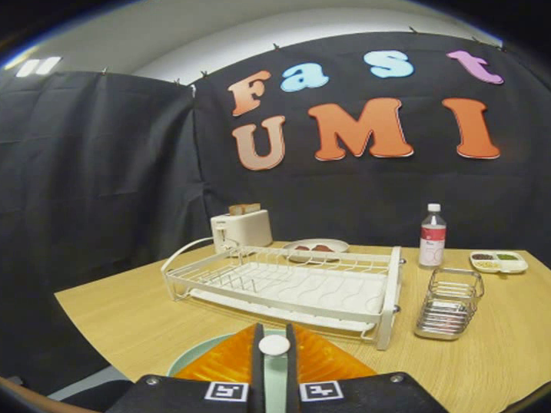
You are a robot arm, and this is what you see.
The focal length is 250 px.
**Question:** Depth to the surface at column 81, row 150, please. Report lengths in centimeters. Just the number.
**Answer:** 83.0

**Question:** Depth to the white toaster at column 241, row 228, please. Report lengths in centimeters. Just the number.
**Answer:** 71.8

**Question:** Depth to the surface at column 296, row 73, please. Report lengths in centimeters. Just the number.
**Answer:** 97.6

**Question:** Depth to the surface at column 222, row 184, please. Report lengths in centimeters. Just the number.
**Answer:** 128.3

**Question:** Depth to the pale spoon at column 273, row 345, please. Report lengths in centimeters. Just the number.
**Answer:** 10.7

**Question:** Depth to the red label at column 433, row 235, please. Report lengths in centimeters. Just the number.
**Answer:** 47.7

